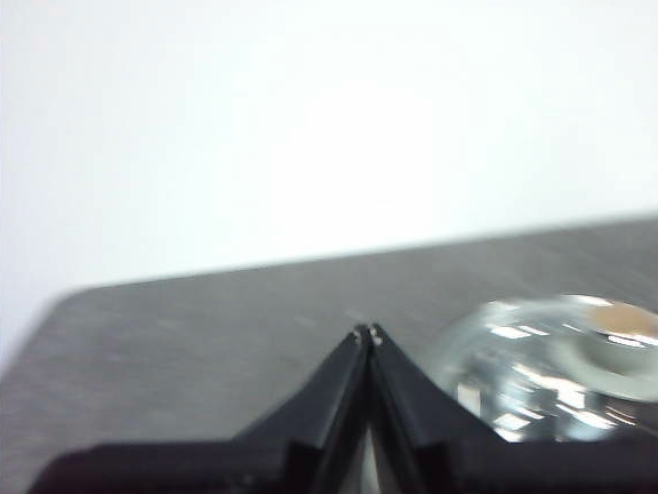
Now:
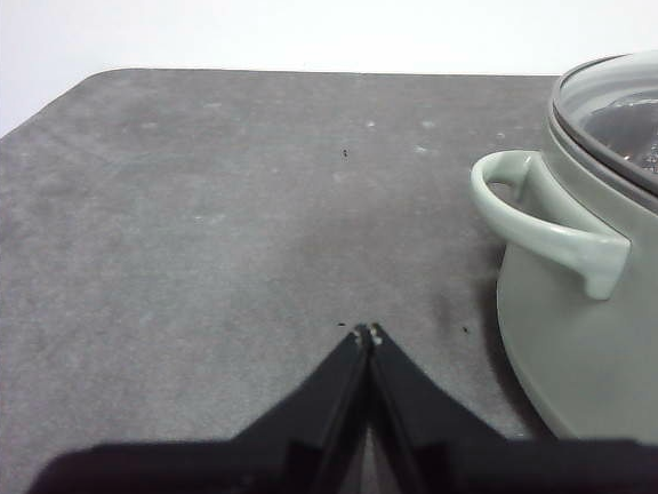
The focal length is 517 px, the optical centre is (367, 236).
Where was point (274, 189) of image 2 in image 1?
[218, 404]
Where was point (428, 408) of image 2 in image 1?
on the gripper
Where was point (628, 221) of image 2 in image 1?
hidden
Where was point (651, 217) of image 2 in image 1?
hidden
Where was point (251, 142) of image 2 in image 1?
[192, 353]
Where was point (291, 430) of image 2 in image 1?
on the gripper
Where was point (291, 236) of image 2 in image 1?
hidden
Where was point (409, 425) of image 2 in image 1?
on the gripper
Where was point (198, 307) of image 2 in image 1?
out of view
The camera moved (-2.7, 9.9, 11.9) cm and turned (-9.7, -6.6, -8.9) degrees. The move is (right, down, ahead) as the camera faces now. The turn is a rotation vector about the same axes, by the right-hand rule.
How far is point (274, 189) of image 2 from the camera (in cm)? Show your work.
In image 1: (218, 404)
Lens distortion: small
Without the rotation = (218, 404) rotated by (9.7, 6.6, 8.9) degrees = (269, 290)
Parallax in y = 290 - 189 = 101 px
Pixels from centre = 290 - 236 = 54 px
Depth = (focal length × move down - pixels from centre × move ahead) / parallax = (517 × 9.9 - 54 × 11.9) / 101 = (5118.3 - 642.6) / 101 = 4475.7 / 101 = 44.3 cm
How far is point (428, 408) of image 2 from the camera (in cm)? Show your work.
In image 1: it moves with the camera, so can't triangulate
Depth ≈ 8.8 cm
